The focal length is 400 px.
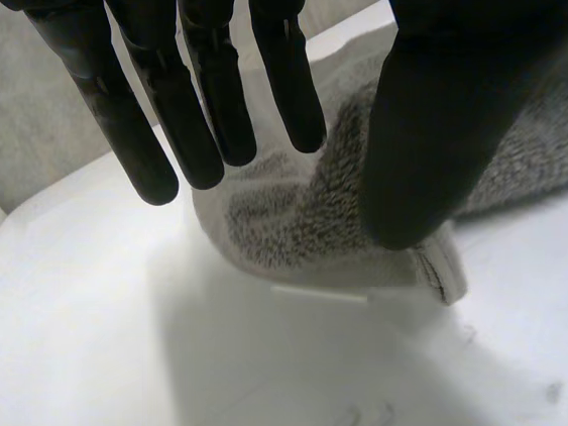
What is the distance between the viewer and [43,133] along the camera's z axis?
1.831 ft

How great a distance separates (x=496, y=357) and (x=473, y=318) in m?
0.014

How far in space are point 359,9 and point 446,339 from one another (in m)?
0.661

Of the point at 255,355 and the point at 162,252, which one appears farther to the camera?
the point at 162,252

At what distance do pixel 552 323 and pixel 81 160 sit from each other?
0.619m

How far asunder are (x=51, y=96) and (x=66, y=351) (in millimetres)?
460

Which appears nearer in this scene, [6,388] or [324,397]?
[324,397]

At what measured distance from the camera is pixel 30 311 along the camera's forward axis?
27.2cm

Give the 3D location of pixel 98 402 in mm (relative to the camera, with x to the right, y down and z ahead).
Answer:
(-82, 83, 171)

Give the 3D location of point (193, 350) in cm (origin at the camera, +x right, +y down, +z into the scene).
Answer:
(-3.9, 5.9, 16.9)

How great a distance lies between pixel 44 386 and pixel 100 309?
48 mm

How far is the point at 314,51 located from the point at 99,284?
46.4 cm

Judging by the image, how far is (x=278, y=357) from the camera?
0.145 m

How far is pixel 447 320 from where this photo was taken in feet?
0.420

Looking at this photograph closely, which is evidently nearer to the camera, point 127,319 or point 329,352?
point 329,352

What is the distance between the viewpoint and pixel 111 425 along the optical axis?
15.7 cm

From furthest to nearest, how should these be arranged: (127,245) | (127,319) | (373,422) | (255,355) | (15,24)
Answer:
(15,24), (127,245), (127,319), (255,355), (373,422)

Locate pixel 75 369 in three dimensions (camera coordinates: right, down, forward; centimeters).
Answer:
(-10.6, 8.0, 19.6)

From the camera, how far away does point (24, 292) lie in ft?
0.998

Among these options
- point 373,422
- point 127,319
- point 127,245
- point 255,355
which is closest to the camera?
point 373,422

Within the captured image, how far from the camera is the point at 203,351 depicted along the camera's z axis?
0.542ft

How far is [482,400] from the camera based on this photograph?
10.6cm

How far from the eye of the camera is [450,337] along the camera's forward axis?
0.403ft
